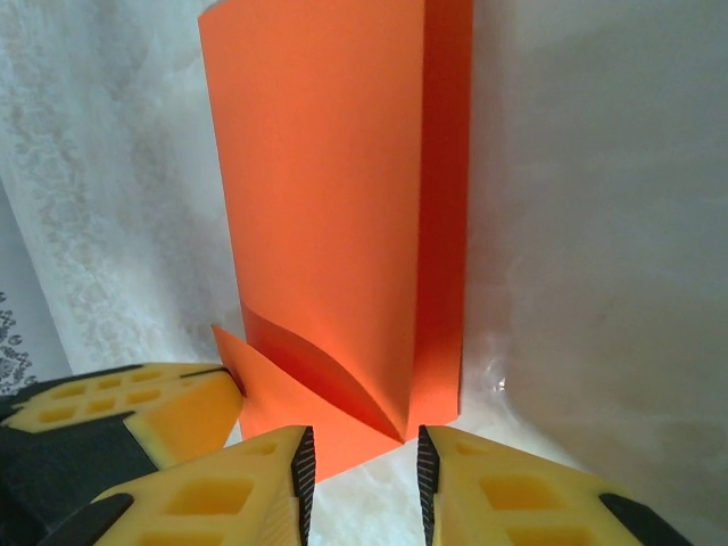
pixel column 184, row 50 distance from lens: 0.15 m.
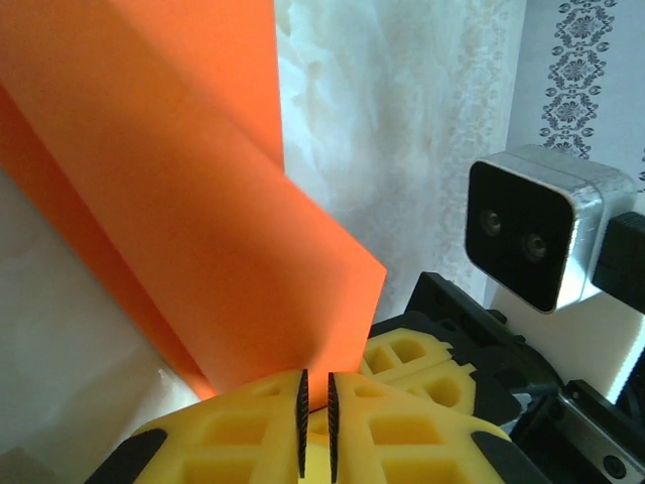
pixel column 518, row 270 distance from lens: 0.12 m.
